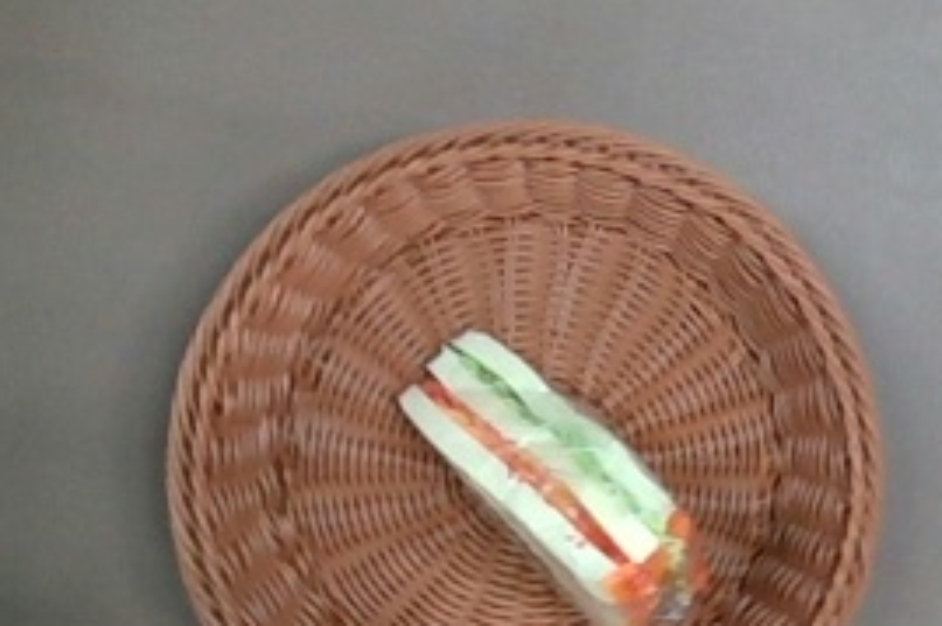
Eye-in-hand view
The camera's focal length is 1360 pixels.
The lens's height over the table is 60.3 cm.
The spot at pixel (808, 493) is 3.0 cm above the table.
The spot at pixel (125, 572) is 0.0 cm above the table.
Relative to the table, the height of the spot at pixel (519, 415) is 7.4 cm.
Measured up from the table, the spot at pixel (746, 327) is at 1.7 cm.
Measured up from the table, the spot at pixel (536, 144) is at 5.1 cm.
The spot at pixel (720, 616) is 1.8 cm above the table.
